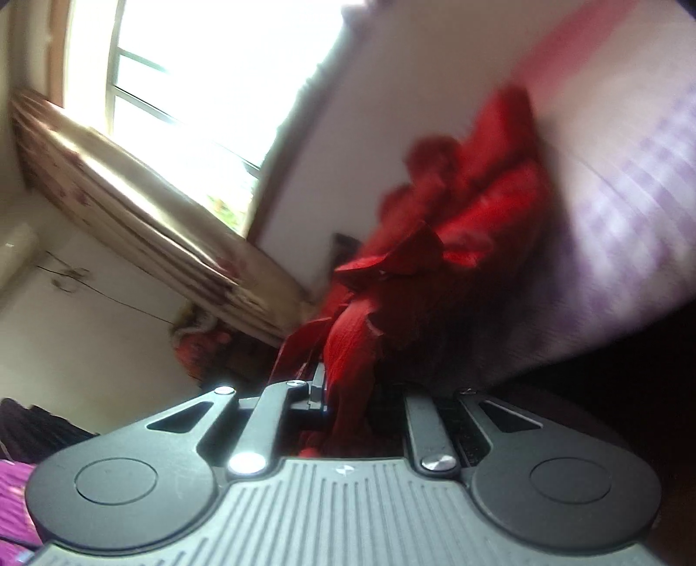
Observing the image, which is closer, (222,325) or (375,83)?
(375,83)

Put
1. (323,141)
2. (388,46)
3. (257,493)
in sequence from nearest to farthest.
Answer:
(257,493) < (388,46) < (323,141)

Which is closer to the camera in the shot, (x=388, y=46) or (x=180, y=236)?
(x=388, y=46)

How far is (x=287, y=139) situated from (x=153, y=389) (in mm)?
1558

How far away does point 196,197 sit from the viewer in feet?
4.030

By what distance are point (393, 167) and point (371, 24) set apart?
38.1 cm

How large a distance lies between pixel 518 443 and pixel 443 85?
0.750 meters

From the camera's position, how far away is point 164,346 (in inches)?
65.44

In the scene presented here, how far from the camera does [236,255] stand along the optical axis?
4.128ft

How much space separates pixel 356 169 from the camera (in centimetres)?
84.4

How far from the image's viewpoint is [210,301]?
1325 mm

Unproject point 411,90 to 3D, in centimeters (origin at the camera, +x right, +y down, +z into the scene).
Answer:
(13.7, -46.8, 63.0)

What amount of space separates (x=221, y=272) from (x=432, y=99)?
1000 millimetres

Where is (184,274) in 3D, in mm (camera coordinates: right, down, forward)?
(-735, -88, 1289)

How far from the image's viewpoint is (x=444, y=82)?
0.588m

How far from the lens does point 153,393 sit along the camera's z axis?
1553mm

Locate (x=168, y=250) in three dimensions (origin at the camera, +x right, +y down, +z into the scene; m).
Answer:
(-0.782, -0.186, 1.214)

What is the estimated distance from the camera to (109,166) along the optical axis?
3.468ft

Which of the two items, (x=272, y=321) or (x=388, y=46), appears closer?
(x=388, y=46)

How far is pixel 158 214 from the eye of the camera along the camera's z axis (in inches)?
46.98

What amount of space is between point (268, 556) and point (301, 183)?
0.999m

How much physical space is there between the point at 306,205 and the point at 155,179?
2.416 ft

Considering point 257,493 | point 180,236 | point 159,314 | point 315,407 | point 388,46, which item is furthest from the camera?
point 159,314
